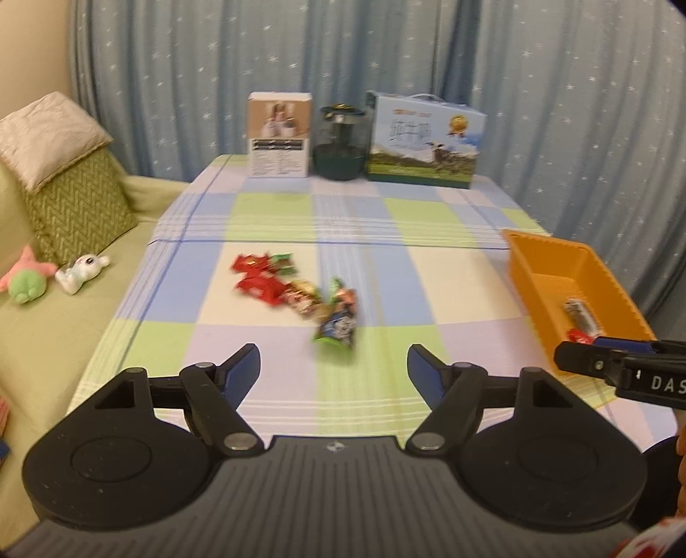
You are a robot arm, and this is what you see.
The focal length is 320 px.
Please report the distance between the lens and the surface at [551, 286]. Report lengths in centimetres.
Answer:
roughly 47.3cm
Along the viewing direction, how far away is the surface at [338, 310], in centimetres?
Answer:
roughly 36.2cm
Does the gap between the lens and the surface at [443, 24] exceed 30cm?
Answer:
yes
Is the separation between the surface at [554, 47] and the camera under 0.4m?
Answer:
no
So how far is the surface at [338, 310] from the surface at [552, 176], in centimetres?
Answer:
roughly 93.4cm
